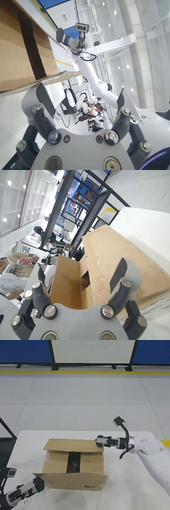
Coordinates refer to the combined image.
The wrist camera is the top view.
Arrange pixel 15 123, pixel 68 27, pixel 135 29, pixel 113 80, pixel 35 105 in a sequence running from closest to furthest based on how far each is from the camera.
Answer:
pixel 35 105 < pixel 15 123 < pixel 68 27 < pixel 135 29 < pixel 113 80

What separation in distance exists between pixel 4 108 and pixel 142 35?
659.3cm

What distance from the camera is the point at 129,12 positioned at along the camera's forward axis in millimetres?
4366

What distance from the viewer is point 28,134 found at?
0.070 metres

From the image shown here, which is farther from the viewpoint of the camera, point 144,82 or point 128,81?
point 128,81

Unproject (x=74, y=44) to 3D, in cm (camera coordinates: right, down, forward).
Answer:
(-5.3, -19.7, 37.1)

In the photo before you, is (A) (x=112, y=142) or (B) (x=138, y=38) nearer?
(A) (x=112, y=142)

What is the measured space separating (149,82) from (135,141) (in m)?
6.661

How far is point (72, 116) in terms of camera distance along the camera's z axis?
2717 millimetres

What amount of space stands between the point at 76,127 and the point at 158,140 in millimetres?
3132

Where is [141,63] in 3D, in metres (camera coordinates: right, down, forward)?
(3.650, -1.368, 4.936)

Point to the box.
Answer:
[2,56]

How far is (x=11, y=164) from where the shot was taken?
0.201 meters

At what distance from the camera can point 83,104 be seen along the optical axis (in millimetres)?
2546

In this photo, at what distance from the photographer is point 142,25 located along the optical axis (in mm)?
4406

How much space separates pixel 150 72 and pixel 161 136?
20.769ft

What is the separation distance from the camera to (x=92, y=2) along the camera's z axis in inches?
196.07

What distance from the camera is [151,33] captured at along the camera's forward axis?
14.213 feet
